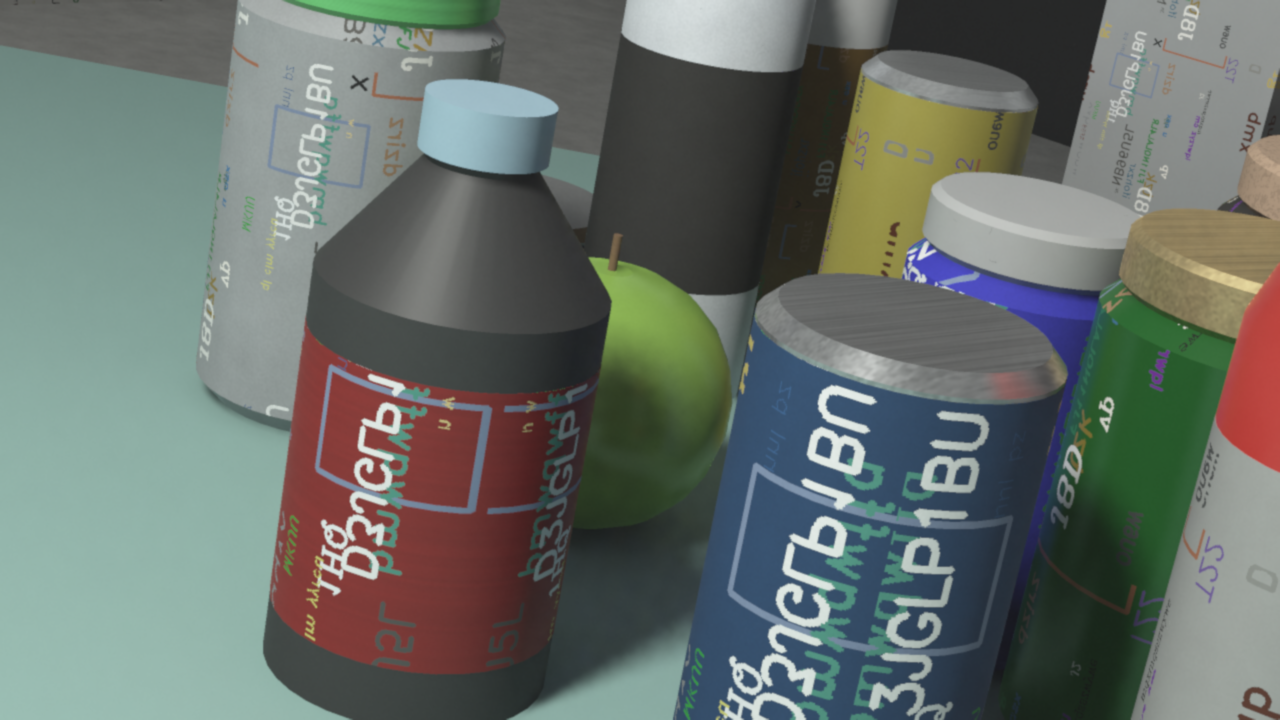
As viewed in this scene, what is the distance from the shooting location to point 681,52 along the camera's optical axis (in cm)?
71.3

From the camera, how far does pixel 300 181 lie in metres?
0.646

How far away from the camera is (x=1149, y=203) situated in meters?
0.674

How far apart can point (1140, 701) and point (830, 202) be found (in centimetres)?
34.3

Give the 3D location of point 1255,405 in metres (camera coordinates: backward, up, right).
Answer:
(-0.450, -0.009, 0.121)

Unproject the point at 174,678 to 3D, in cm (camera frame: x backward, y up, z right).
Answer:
(-52.7, -7.4, -10.8)

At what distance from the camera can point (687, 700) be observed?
49.4 cm

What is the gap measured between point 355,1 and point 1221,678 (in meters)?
0.307

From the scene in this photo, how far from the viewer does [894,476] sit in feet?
1.476

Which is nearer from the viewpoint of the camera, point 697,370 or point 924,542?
point 924,542

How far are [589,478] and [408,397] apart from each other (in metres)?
0.124

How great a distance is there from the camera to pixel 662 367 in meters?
0.612

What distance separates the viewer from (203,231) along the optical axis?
33.08 inches

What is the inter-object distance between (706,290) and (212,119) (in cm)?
33.3

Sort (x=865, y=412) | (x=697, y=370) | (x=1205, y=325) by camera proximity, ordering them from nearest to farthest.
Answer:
(x=865, y=412), (x=1205, y=325), (x=697, y=370)

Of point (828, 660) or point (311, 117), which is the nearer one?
point (828, 660)

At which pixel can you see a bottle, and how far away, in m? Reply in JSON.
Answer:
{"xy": [439, 428], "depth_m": 0.498}

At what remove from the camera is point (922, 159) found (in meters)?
0.655
